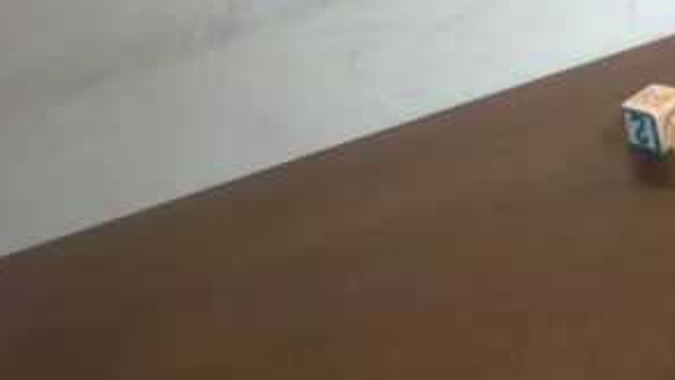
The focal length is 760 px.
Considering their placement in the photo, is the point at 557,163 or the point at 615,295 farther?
the point at 557,163

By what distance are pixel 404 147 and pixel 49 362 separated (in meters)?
0.291

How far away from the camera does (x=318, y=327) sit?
1.410 ft

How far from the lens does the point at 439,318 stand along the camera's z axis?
15.41 inches

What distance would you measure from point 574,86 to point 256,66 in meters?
0.250

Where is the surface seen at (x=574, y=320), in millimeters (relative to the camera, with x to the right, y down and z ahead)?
(113, 63, 348)

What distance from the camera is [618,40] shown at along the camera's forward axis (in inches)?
22.89

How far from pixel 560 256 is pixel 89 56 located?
1.336ft

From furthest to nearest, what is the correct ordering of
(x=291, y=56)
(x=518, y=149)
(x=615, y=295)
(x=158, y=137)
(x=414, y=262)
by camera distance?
(x=158, y=137)
(x=291, y=56)
(x=518, y=149)
(x=414, y=262)
(x=615, y=295)

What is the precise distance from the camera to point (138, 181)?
0.673 metres

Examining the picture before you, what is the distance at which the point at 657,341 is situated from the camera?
316 mm

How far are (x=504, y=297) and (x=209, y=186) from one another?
1.155 feet

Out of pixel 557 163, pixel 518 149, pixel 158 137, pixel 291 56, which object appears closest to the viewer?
pixel 557 163

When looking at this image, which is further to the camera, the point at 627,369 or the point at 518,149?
the point at 518,149

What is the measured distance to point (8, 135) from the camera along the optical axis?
0.657 meters

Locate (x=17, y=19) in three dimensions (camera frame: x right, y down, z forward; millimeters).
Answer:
(-239, -128, 608)

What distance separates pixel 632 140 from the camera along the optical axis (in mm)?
454

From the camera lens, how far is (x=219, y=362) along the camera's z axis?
44.0 cm

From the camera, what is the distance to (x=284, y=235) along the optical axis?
54.2cm

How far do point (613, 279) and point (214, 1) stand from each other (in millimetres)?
373

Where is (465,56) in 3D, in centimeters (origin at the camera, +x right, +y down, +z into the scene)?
(10.3, -10.6, 59.7)

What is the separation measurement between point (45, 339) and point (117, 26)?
0.238 m

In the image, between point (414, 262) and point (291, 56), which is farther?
point (291, 56)
